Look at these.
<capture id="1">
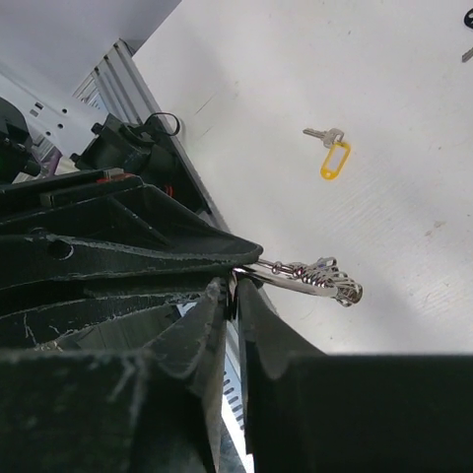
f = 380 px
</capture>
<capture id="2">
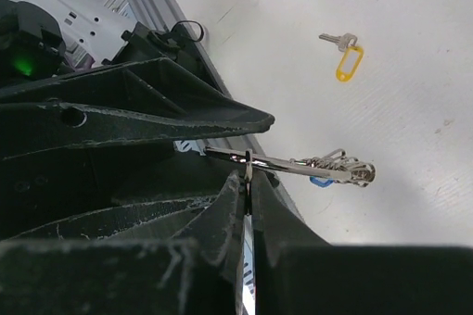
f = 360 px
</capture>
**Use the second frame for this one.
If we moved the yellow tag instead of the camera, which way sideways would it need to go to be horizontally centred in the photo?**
left

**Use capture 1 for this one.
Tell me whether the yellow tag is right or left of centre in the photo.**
right

